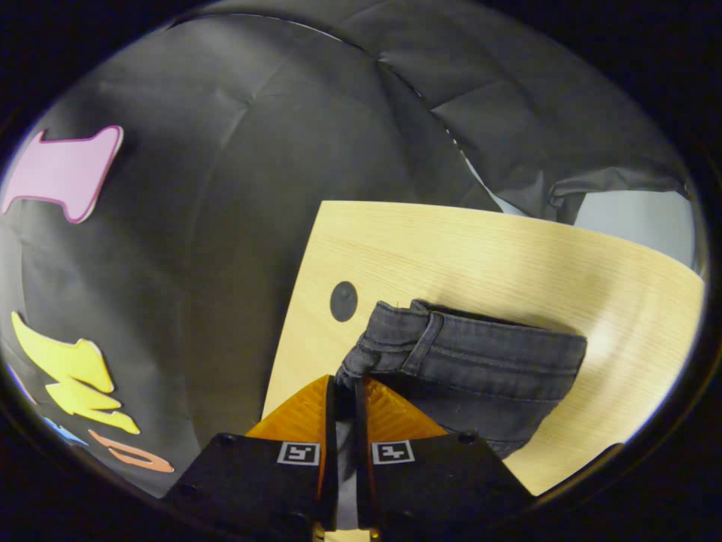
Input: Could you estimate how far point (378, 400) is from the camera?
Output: 11 cm
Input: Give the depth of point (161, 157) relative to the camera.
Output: 22 cm
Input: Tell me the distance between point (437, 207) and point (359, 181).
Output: 26 cm
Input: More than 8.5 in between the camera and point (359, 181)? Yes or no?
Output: yes
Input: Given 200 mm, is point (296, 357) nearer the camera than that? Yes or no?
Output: no
